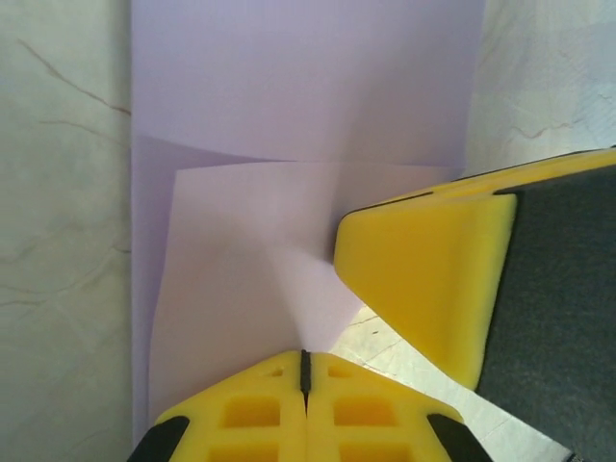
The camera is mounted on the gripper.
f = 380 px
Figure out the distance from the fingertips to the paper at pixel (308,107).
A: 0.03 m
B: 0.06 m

B

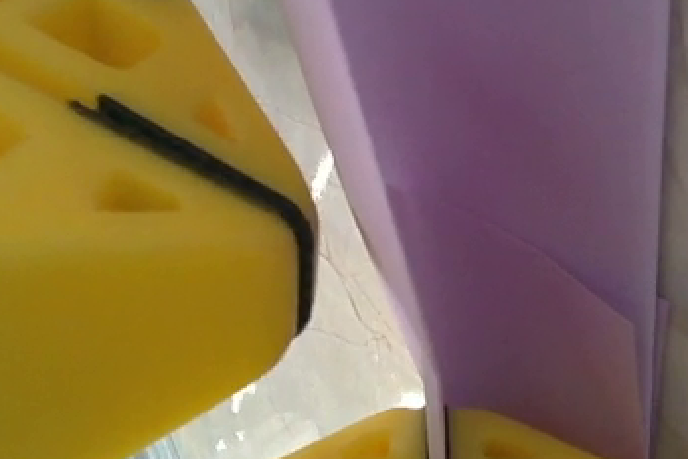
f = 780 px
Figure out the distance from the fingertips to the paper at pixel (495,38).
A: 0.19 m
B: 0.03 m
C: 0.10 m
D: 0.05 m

D

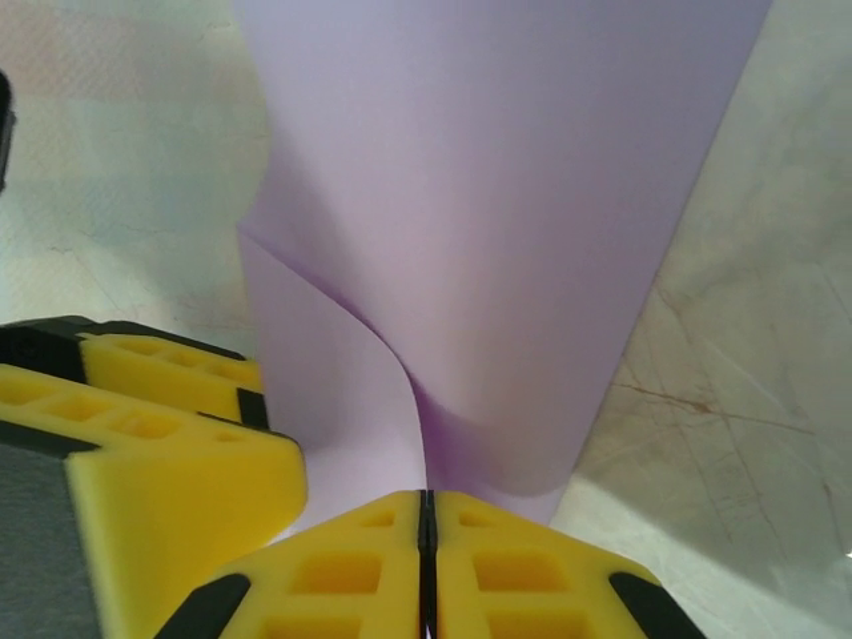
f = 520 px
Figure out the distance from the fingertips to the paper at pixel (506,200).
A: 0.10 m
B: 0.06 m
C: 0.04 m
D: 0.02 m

B

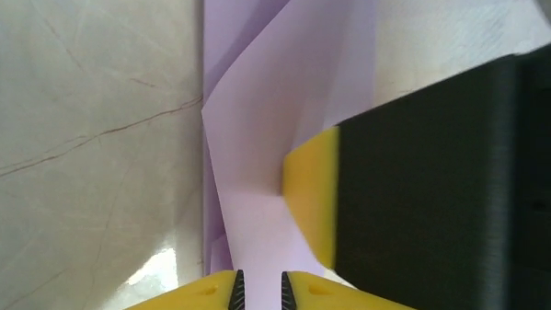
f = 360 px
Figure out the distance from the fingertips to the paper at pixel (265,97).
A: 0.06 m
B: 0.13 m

A

